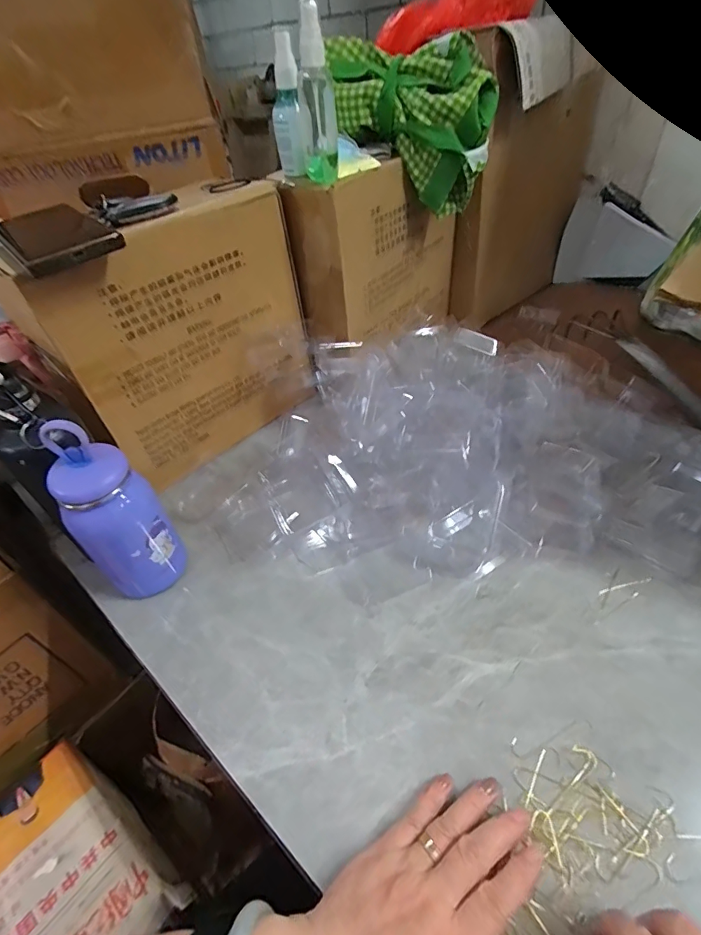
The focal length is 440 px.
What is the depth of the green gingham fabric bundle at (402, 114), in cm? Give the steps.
Opposite edges: (444, 36), (444, 216)
True size ≈ 21.3 cm
Apparent size = 216 - 36 = 180 px
Depth = focal length × true size / apparent size = 440 × 21.3 / 180 = 52.1 cm
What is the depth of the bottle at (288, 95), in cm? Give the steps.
Opposite edges: (277, 28), (293, 178)
True size ≈ 15.5 cm
Apparent size = √((293 - 277)² + (178 - 28)²) = 151 px
Depth = focal length × true size / apparent size = 440 × 15.5 / 151 = 45.2 cm
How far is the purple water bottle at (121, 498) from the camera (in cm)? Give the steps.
Opposite edges: (43, 423), (171, 587)
True size ≈ 18.4 cm
Apparent size = √((171 - 43)² + (587 - 423)²) = 208 px
Depth = focal length × true size / apparent size = 440 × 18.4 / 208 = 38.9 cm
